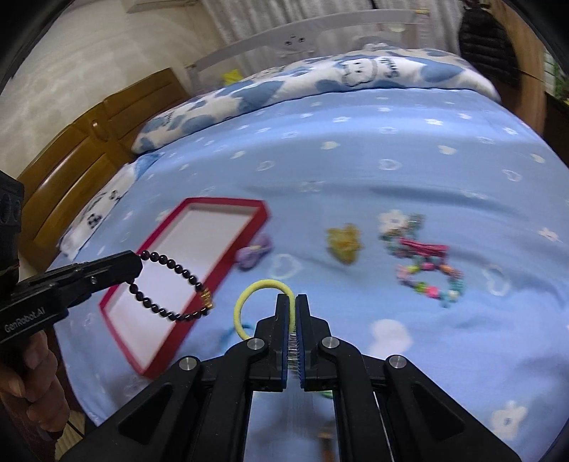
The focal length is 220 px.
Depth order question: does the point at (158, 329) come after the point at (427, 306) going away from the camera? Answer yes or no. yes
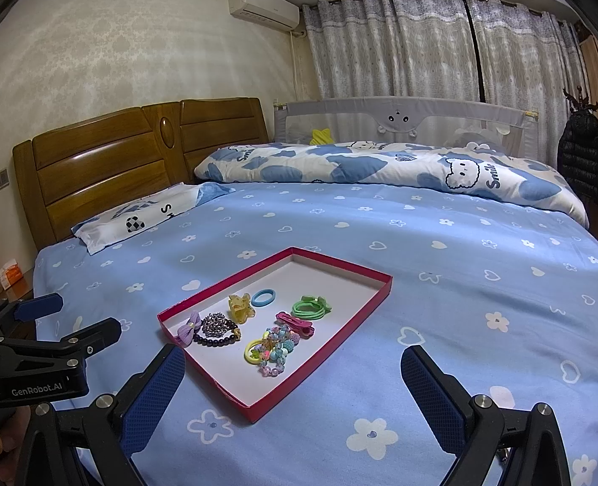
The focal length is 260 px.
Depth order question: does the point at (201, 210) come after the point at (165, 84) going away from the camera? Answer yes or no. no
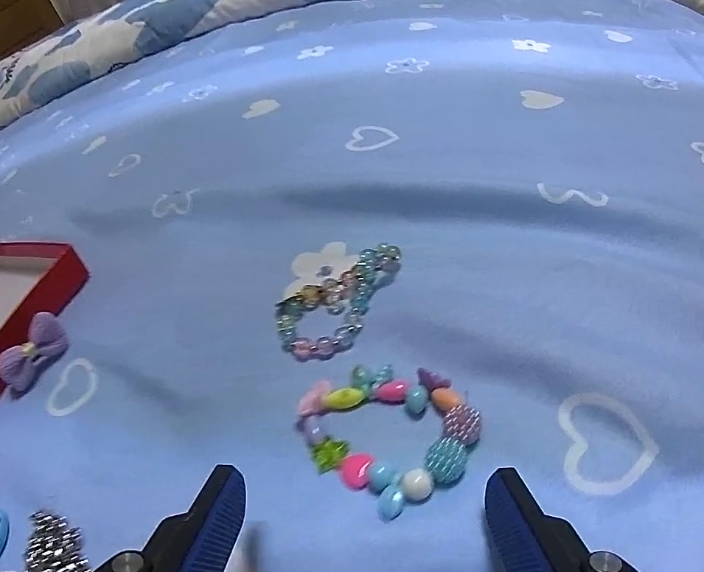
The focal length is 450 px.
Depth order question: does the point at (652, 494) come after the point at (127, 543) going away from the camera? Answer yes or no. no
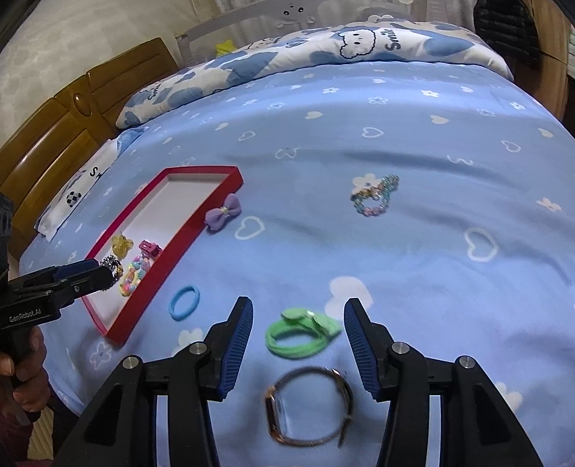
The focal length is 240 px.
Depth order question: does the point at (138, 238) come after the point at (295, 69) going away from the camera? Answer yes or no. no
